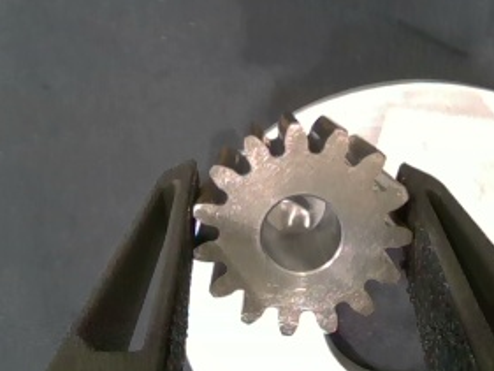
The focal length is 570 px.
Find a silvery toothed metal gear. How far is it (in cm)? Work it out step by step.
Pixel: (308, 232)
Endpoints: (227, 269), (391, 178)
Size in the image = √((391 − 227)² + (269 − 178)²) = 188 px
Actual size ≈ 3.5 cm
Depth = focal length × actual size / size in the image = 570 × 3.5 / 188 = 10.6 cm
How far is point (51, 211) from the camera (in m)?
0.176
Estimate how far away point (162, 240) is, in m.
0.100
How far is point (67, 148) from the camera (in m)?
0.169
